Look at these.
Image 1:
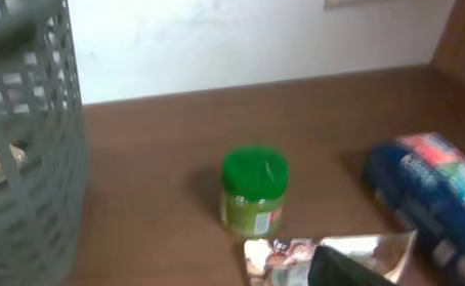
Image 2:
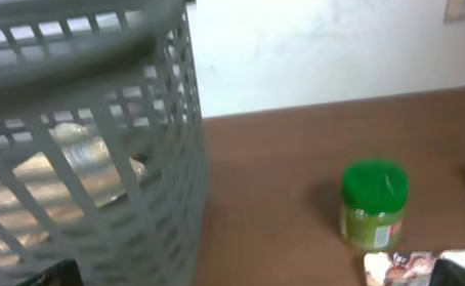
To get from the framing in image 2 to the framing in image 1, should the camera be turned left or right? right
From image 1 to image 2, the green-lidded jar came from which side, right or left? left
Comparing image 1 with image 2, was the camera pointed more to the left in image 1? no
